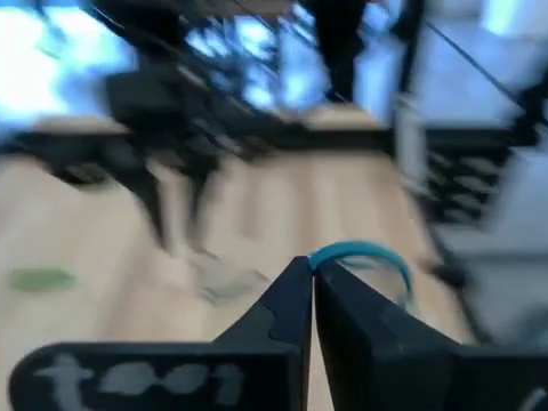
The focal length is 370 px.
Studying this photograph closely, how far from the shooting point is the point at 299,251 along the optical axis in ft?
1.61

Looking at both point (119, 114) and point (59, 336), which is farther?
point (59, 336)

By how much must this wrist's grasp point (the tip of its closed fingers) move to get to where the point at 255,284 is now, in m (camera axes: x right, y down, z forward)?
(-0.035, 0.076, 0.341)

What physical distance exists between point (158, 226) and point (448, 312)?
1.067 ft

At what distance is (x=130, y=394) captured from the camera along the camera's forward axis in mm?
36

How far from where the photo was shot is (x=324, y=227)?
0.53 meters

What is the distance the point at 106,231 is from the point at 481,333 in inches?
19.47

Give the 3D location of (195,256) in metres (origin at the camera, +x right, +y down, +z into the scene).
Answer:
(-0.103, 0.067, 0.490)

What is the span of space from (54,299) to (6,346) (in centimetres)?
6.5

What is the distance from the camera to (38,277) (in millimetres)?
467

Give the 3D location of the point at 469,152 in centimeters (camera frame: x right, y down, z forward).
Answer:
(35.1, -9.5, 65.3)

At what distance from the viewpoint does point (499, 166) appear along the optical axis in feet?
2.20

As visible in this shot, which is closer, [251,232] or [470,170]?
[251,232]

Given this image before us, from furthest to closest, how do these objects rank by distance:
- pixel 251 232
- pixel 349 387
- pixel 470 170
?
1. pixel 470 170
2. pixel 251 232
3. pixel 349 387

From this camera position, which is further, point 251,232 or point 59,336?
point 251,232

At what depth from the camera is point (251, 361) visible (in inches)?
1.39

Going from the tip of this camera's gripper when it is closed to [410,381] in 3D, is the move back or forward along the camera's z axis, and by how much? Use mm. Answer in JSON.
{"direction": "back", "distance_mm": 62}

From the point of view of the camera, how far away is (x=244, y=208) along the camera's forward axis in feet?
1.85

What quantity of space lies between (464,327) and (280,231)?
0.26m

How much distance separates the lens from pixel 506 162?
66.5cm

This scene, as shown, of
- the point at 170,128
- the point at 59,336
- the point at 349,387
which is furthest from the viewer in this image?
the point at 59,336

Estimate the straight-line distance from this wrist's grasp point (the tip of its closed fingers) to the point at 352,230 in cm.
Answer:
42.4

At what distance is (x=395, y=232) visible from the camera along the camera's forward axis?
1.687ft

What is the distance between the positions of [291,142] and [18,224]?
17.98 inches

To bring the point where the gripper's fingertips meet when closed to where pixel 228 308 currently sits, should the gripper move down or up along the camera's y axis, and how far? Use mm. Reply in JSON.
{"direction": "down", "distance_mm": 98}

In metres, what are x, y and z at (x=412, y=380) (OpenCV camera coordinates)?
(0.018, 0.022, 0.046)

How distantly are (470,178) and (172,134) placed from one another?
0.59 metres
